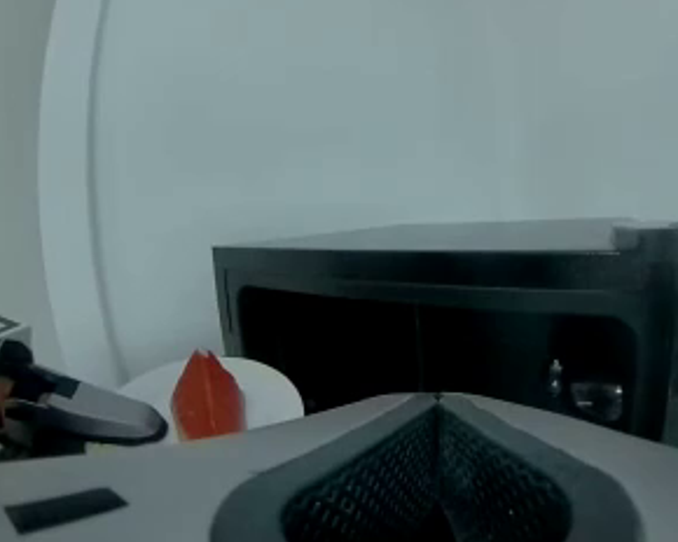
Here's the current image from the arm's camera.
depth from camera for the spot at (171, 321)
70.0 cm

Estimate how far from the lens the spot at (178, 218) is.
68.2 cm

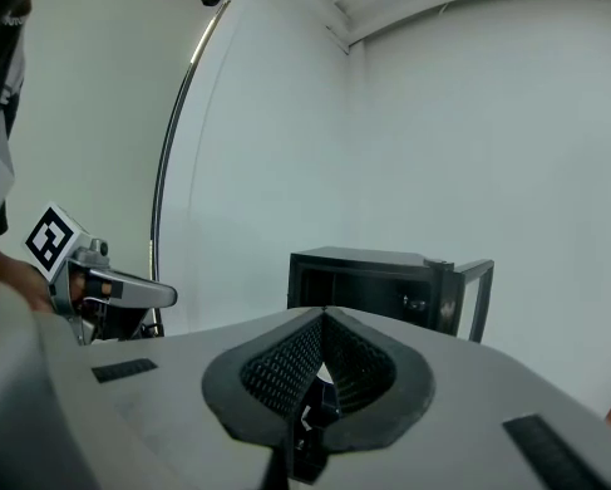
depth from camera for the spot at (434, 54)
66.3 cm

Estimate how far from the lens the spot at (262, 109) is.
75.7 cm

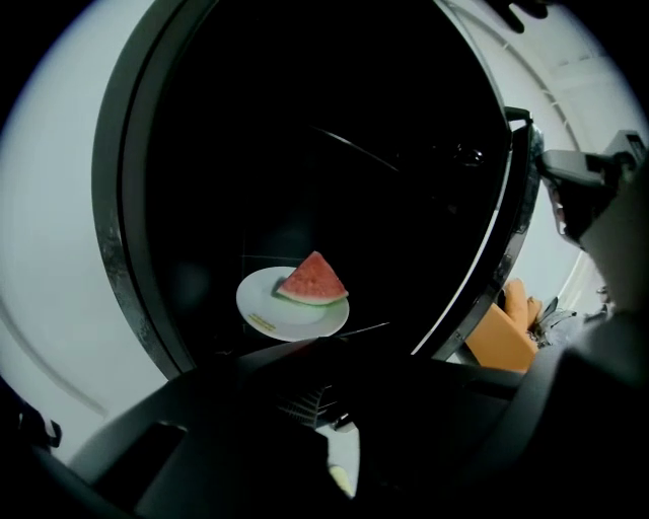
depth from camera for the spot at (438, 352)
25.7 cm

